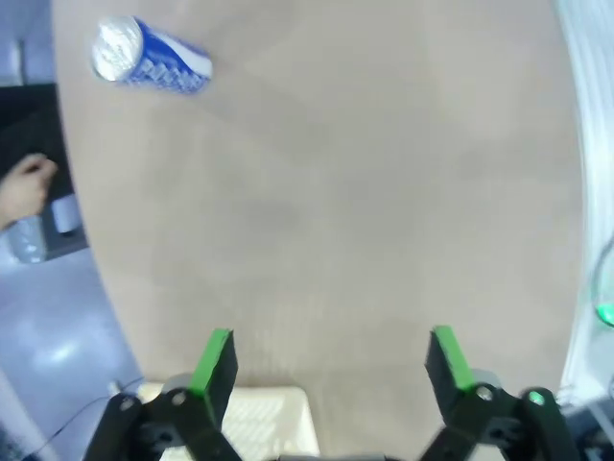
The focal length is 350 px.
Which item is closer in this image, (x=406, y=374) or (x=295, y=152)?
(x=295, y=152)

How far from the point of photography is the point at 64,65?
0.33m

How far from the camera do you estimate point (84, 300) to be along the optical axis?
1531mm

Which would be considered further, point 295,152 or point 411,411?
point 411,411

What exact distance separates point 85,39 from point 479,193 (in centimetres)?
48.7

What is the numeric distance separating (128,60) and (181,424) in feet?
0.75

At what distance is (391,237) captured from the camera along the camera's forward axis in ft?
1.11

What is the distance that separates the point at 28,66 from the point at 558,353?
2.25 metres

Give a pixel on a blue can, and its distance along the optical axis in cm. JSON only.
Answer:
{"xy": [154, 58], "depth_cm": 21.8}

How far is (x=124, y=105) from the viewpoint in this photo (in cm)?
33.7

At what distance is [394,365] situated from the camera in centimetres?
38.0

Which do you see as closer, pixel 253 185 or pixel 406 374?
pixel 253 185

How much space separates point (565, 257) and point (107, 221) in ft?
1.78

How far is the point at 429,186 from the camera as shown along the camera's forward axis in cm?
31.9

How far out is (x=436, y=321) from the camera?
35.6 cm

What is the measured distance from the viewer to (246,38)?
30.2 centimetres

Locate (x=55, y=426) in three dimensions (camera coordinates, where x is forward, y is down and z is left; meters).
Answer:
(1.779, 1.379, 1.819)

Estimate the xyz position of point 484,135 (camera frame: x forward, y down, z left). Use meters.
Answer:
(0.296, -0.098, -0.173)
